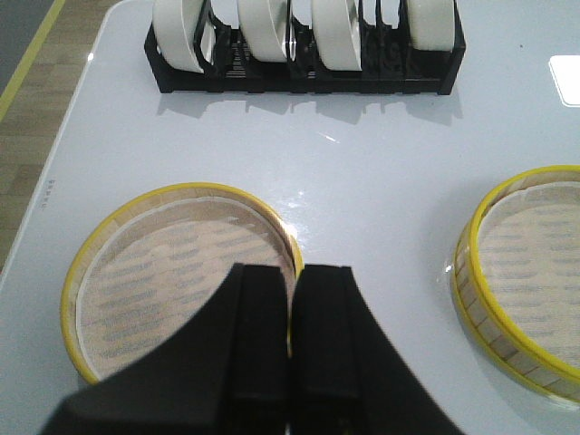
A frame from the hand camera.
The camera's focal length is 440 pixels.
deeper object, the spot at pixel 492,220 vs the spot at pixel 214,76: The spot at pixel 214,76
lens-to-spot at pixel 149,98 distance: 24.6 inches
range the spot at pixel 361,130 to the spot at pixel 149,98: 11.7 inches
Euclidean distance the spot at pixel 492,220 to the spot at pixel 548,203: 2.7 inches
